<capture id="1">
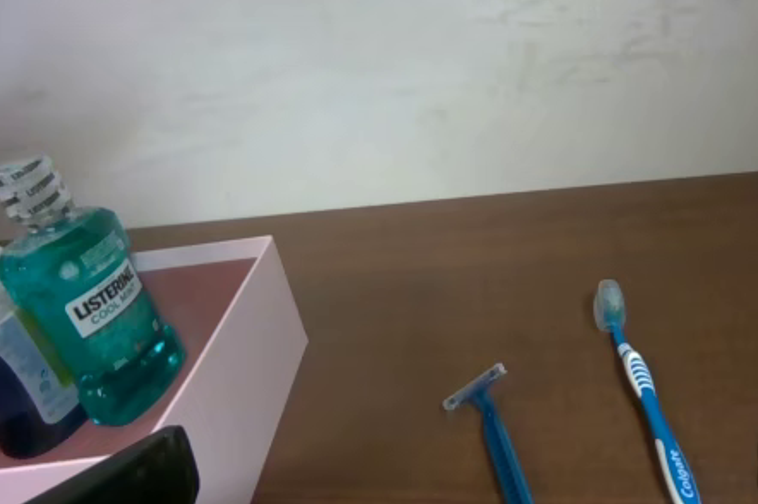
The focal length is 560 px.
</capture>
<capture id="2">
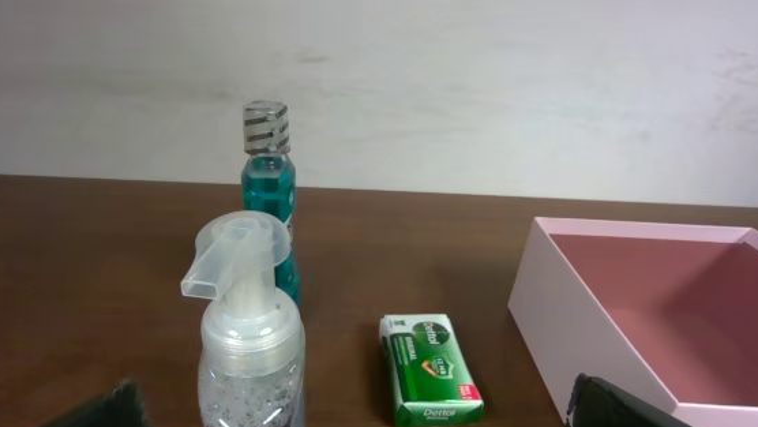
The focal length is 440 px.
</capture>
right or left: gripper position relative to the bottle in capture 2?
Right.

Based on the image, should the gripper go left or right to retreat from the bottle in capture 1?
Right.

